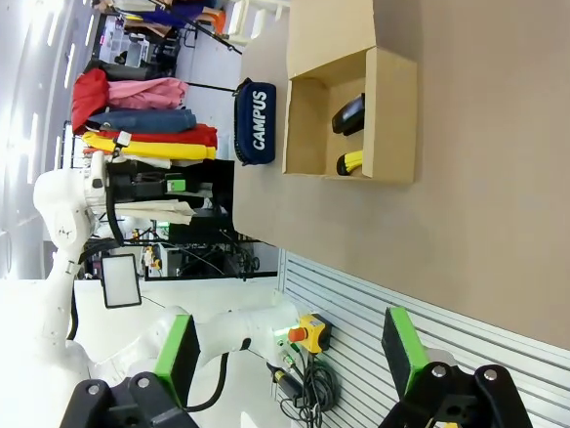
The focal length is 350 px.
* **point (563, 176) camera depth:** 290mm
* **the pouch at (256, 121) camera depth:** 839mm
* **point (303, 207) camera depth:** 756mm
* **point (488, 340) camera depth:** 485mm
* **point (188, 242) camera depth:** 3031mm
